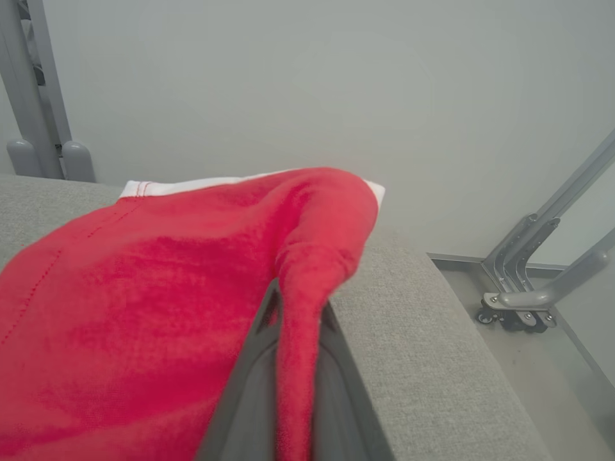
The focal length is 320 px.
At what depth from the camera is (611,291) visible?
0.626 meters

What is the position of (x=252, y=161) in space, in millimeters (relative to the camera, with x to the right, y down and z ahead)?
(-100, -124, 560)

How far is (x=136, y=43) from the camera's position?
0.410m

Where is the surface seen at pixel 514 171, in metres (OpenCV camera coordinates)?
(0.414, -0.119, 0.653)

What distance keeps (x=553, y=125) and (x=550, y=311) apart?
0.410m

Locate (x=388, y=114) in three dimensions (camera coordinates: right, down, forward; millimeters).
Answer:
(133, -193, 532)

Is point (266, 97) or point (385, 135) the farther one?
point (385, 135)

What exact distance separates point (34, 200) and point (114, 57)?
31.1cm

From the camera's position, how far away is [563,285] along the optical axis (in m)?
0.707

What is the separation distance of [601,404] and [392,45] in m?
0.797

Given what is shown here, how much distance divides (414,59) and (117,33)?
16.52 inches

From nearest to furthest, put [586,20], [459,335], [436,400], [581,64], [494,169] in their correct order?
1. [436,400]
2. [459,335]
3. [586,20]
4. [581,64]
5. [494,169]

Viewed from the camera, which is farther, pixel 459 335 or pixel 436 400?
pixel 459 335

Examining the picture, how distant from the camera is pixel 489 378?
0.226 metres

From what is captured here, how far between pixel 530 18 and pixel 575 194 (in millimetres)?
425

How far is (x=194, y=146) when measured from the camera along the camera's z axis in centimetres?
52.6

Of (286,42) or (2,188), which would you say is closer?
(2,188)

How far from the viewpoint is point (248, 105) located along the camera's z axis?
0.491 meters

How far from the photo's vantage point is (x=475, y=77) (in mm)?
506

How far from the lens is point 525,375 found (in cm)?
63.8

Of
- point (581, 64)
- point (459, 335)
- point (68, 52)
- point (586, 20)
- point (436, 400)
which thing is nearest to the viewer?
point (436, 400)

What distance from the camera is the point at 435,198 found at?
0.679 m

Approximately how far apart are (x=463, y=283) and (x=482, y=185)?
263 millimetres
